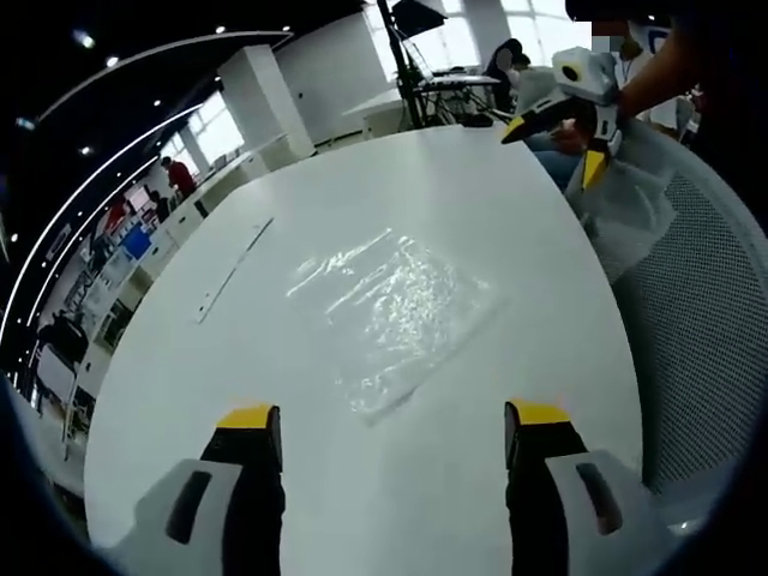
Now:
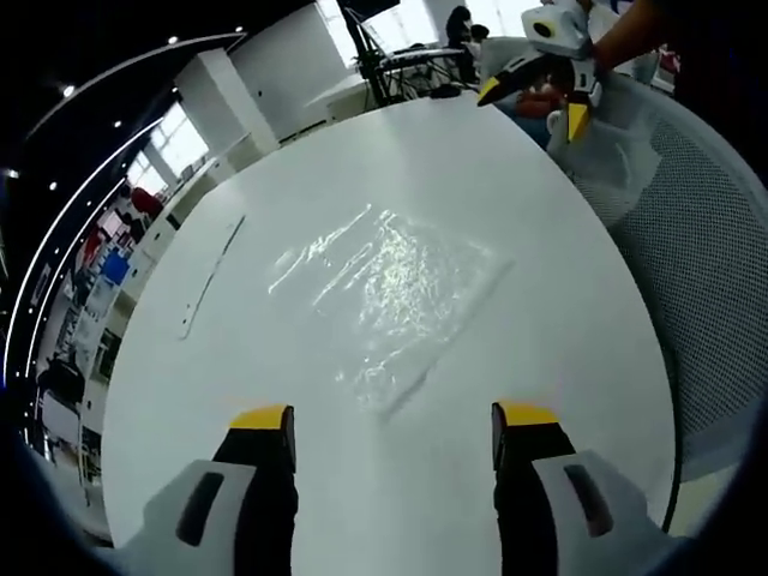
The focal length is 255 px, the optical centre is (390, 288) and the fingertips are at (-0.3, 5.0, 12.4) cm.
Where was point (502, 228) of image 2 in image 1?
[506, 266]
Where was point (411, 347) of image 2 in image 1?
[405, 364]
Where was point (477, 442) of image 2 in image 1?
[459, 453]
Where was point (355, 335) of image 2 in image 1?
[359, 347]
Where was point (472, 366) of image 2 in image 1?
[456, 389]
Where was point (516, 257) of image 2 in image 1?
[515, 295]
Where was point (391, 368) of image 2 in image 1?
[385, 380]
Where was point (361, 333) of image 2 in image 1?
[364, 346]
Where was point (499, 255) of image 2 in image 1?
[499, 291]
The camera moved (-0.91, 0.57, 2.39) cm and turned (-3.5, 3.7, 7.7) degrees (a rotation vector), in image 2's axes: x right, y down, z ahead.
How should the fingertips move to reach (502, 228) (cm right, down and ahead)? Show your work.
Same point in image 1: (506, 266)
Lens distortion: too large to triangulate
Estimated depth ≈ 23.3 cm
Right of the camera ≈ 11.2 cm
Down from the camera ≈ -6.0 cm
From the fingertips = (right, down, depth) − fingertips = (11.2, -6.0, 23.3) − (-0.3, 5.0, 12.4) = (11.5, -11.0, 10.9) cm
Between the fingers? no
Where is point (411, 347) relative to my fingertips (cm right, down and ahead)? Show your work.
Same point in image 1: (405, 364)
Lens distortion: too large to triangulate
Estimated depth ≈ 19.5 cm
Right of the camera = (x − centre x) × depth ÷ focal length = (411 − 390) × 19.5 ÷ 255 = 1.6 cm
Down from the camera = (y − centre y) × depth ÷ focal length = (347 − 288) × 19.5 ÷ 255 = 4.5 cm
From the fingertips = (right, down, depth) − fingertips = (1.6, 4.5, 19.5) − (-0.3, 5.0, 12.4) = (1.9, -0.5, 7.1) cm
Between the fingers? no
